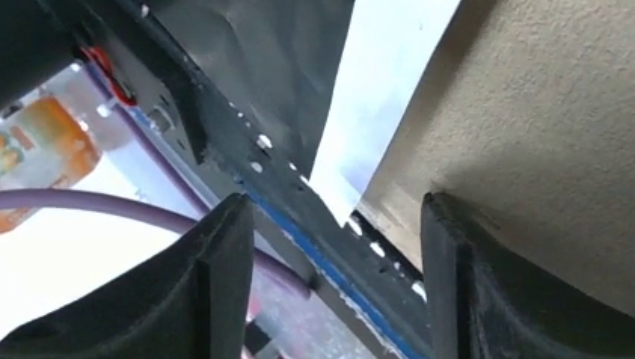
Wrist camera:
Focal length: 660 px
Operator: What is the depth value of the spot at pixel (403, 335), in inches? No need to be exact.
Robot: 10
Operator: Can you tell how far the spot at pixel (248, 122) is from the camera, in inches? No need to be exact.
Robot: 9
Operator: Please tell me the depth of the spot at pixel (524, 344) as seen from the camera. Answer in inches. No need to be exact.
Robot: 3
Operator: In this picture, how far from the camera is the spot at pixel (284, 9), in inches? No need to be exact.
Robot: 5
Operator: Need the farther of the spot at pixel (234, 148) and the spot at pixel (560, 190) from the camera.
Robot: spot at pixel (234, 148)
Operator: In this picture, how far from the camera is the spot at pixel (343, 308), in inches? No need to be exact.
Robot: 11
